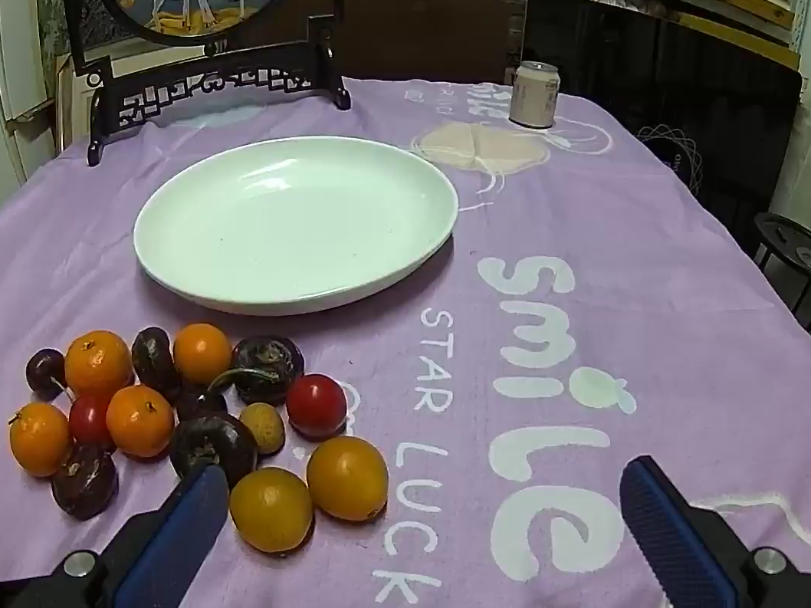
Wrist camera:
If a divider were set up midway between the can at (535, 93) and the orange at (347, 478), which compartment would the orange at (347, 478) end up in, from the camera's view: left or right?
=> left
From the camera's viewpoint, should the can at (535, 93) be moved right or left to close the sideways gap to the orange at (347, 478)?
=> left
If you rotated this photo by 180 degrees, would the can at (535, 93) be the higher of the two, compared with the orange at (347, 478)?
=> no
